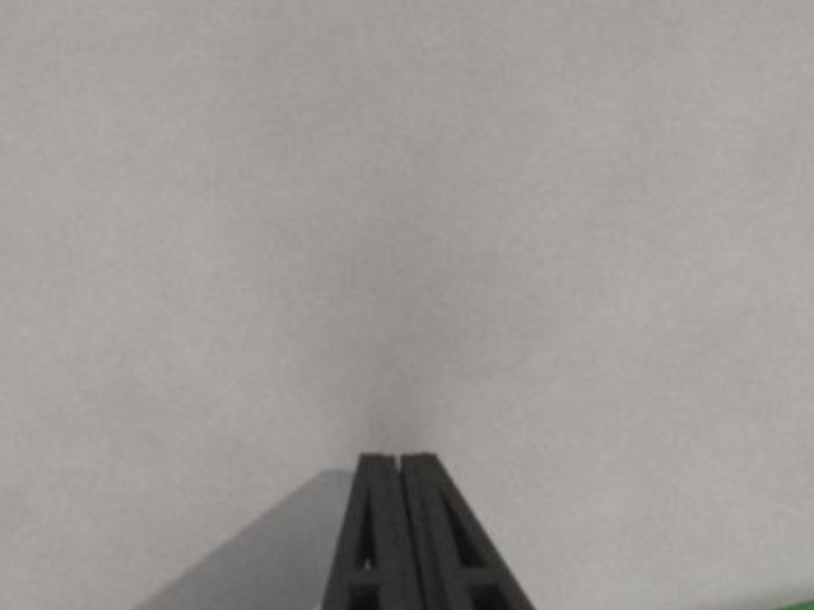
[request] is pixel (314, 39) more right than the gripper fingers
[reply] no
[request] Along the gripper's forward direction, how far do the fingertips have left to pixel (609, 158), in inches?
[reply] about 0.2in
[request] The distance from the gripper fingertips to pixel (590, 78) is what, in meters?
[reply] about 0.066m
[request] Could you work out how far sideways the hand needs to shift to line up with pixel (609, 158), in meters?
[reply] right by 0.028m
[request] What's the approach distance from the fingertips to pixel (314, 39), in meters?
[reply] about 0.006m
